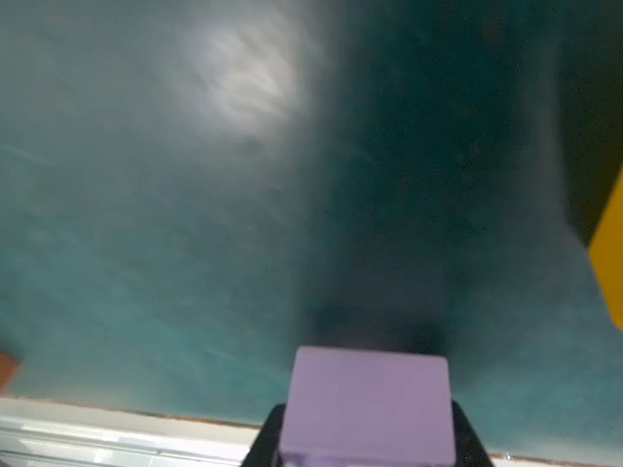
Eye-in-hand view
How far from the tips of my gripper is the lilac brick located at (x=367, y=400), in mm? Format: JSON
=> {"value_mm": 22}
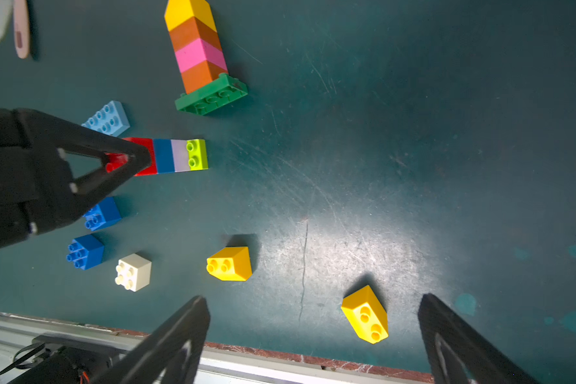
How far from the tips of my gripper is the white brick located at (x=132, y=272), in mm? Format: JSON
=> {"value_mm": 294}
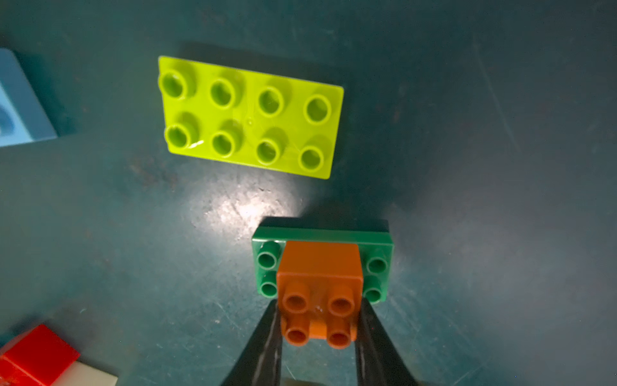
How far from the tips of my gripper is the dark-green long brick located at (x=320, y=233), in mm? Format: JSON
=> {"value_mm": 32}
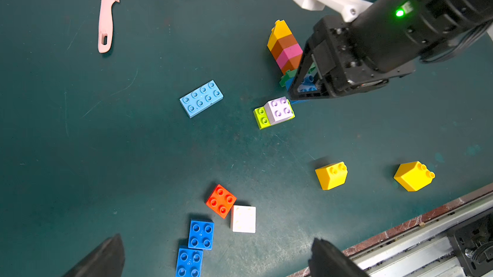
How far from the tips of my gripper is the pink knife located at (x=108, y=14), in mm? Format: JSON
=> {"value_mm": 388}
